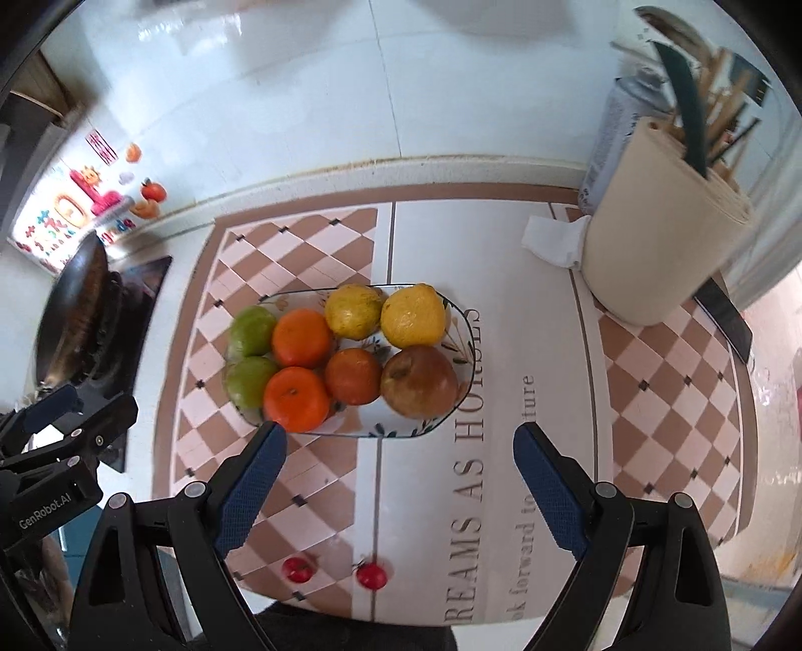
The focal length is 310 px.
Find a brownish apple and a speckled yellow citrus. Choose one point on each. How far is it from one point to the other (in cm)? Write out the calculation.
Brownish apple: pixel (419, 380), depth ≈ 24.7 cm
Speckled yellow citrus: pixel (413, 313), depth ≈ 27.0 cm
Gap across the image ≈ 5.6 cm
Depth gap = 27.0 - 24.7 = 2.3 cm
Total distance = sqrt(gap across the image^2 + depth gap^2) = sqrt(5.6^2 + 2.3^2) = 6.1 cm
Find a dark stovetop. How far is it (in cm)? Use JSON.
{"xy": [151, 274], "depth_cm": 45.2}
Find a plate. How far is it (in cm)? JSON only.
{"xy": [366, 421], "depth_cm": 29.3}
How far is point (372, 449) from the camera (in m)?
0.297
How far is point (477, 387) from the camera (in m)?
0.305
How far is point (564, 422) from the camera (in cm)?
27.8
